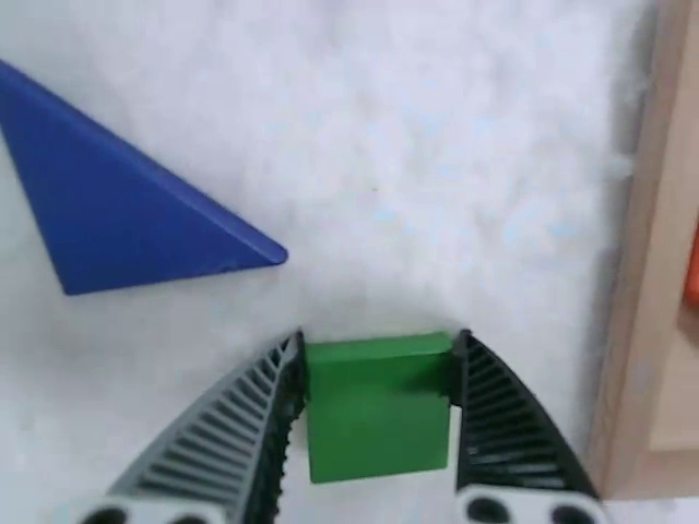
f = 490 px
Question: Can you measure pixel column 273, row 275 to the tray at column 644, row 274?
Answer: Approximately 8.3 cm.

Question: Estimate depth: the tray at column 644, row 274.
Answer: Approximately 11.0 cm.

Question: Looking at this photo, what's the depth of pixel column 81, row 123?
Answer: Approximately 9.2 cm.

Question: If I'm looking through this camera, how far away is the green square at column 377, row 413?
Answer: Approximately 11.5 cm.

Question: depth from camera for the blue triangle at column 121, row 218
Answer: Approximately 9.8 cm.

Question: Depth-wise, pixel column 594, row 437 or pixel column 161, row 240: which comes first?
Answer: Pixel column 161, row 240.

